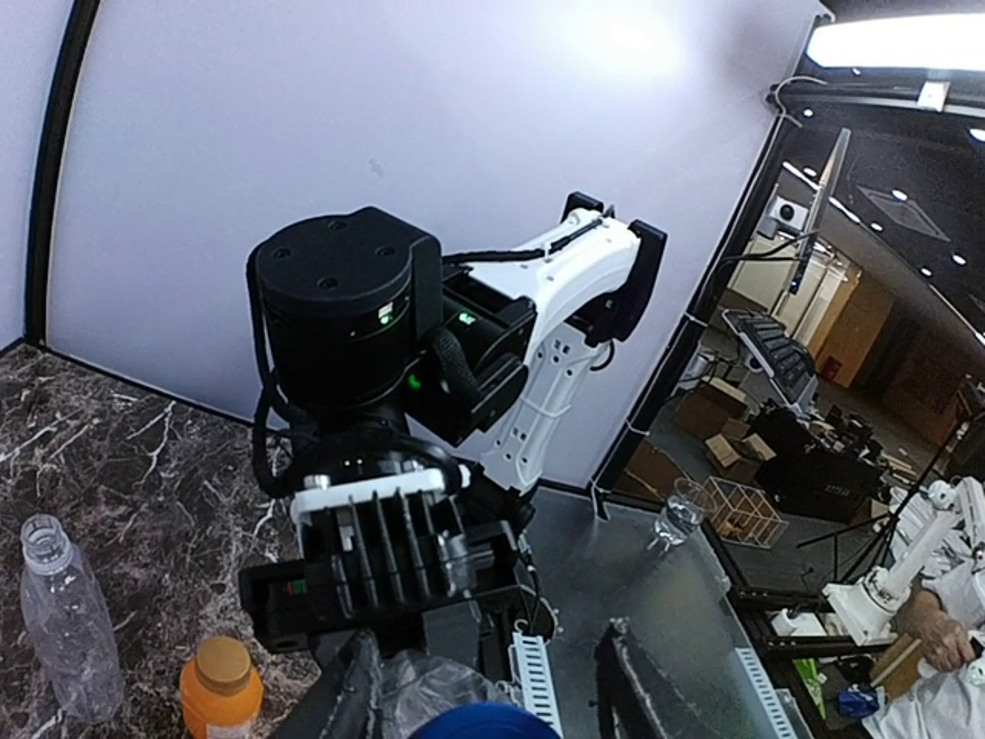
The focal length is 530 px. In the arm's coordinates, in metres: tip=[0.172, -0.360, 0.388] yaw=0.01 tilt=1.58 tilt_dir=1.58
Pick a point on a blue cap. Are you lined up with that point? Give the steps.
Blue cap: pixel (477, 719)
Spot straight below the gripper: below the picture
Gap right in the picture ~ -0.003 m
Gap up in the picture ~ -0.016 m (as if seen from straight overhead; perspective puts the point's pixel above the landing spot)
Picture right, in the arm's axes = (cos(yaw), sin(yaw)) = (cos(0.01), sin(0.01)) = (1.000, 0.010)
Picture up, in the arm's axes = (-sin(yaw), cos(yaw)) = (-0.010, 1.000)
Move = gap right * picture right + gap up * picture up = -0.003 * (1.000, 0.010) + (-0.016) * (-0.010, 1.000) = (-0.003, -0.016) m
Target = tip + move = (0.172, -0.360) + (-0.003, -0.016) = (0.169, -0.376) m
Distance to move = sqrt((-0.003)**2 + (-0.016)**2) = 0.016 m
Lined up (within 0.02 m)? 0.016 < 0.02, so yes
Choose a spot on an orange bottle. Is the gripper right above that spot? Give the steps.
Orange bottle: pixel (220, 678)
Spot straight below the gripper: below the picture
Gap right in the picture ~ -0.088 m
Gap up in the picture ~ 0.114 m
Picture right, in the arm's axes = (cos(yaw), sin(yaw)) = (cos(0.01), sin(0.01)) = (1.000, 0.010)
Picture up, in the arm's axes = (-sin(yaw), cos(yaw)) = (-0.010, 1.000)
Move = gap right * picture right + gap up * picture up = -0.088 * (1.000, 0.010) + 0.114 * (-0.010, 1.000) = (-0.089, 0.113) m
Target = tip + move = (0.172, -0.360) + (-0.089, 0.113) = (0.083, -0.247) m
Distance to move = sqrt((-0.089)**2 + 0.113**2) = 0.144 m
Lined up (within 0.02 m)? 0.144 >= 0.02, so no
